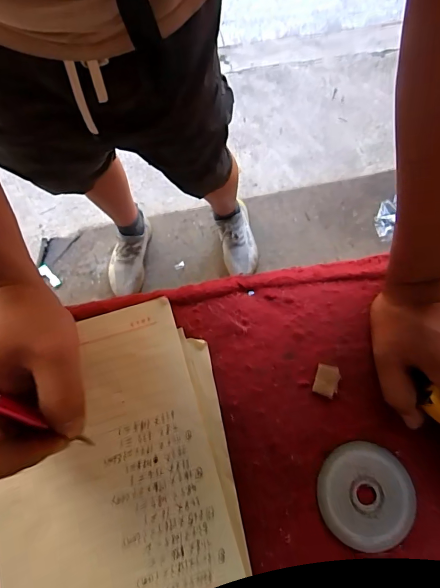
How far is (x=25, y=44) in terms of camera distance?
46.6 centimetres

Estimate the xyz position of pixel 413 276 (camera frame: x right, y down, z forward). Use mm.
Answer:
(164, -15, 327)

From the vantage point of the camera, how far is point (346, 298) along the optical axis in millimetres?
367

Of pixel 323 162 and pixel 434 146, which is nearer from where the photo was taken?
pixel 434 146

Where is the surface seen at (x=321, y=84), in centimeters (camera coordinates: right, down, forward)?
(40.4, -83.0, 152.6)

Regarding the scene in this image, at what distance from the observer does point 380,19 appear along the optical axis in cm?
172.7

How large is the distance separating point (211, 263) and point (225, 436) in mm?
966

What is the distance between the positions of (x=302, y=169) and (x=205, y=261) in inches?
19.46

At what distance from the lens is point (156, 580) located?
286 millimetres

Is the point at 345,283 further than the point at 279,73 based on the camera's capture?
No

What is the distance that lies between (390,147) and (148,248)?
96.9 centimetres

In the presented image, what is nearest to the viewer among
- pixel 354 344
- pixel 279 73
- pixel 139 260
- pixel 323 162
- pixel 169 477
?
pixel 169 477

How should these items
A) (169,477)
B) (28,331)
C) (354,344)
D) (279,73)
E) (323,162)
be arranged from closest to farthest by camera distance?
(28,331), (169,477), (354,344), (323,162), (279,73)

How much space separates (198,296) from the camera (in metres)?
0.360

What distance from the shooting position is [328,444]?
0.320 metres

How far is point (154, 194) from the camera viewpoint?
133.5cm

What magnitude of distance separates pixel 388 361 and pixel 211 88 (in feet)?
1.666

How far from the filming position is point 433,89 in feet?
0.868

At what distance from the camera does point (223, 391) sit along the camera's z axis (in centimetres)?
33.5

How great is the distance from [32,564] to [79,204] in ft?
3.927

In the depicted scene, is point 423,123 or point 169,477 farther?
point 169,477

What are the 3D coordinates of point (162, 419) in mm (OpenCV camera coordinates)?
(-48, 106, 324)

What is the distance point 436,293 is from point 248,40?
5.709ft
